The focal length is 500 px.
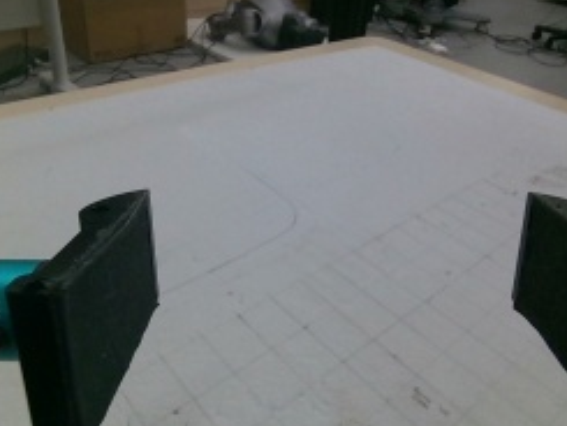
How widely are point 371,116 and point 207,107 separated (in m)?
0.14

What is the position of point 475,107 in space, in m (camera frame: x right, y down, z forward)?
(0.183, -0.100, 0.473)

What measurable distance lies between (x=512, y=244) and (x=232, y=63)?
0.36 meters

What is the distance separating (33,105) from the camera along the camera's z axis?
1.313ft

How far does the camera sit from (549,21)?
377.6 centimetres

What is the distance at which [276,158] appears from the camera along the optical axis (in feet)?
1.17

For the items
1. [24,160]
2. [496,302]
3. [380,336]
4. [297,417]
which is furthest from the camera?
[24,160]

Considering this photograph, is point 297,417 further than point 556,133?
No

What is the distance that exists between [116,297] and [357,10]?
1.48 m

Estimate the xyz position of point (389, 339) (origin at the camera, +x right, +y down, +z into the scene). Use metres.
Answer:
(0.048, 0.057, 0.229)

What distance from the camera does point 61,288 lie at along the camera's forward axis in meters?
0.07

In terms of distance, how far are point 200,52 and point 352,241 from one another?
2.41m

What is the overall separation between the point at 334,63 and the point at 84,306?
0.52 metres

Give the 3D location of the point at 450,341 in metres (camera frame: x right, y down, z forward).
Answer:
(0.076, 0.058, 0.230)

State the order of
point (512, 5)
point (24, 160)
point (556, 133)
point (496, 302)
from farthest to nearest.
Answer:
point (512, 5) > point (556, 133) > point (24, 160) > point (496, 302)

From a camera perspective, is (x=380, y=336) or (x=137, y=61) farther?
(x=137, y=61)

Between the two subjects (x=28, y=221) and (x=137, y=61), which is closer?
(x=28, y=221)

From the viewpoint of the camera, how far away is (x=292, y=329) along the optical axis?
0.749ft

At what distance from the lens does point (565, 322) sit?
3.35 inches

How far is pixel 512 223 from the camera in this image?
0.31 meters

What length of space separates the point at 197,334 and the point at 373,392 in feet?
0.26

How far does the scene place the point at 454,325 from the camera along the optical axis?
23.8 centimetres

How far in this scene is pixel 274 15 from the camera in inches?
96.17
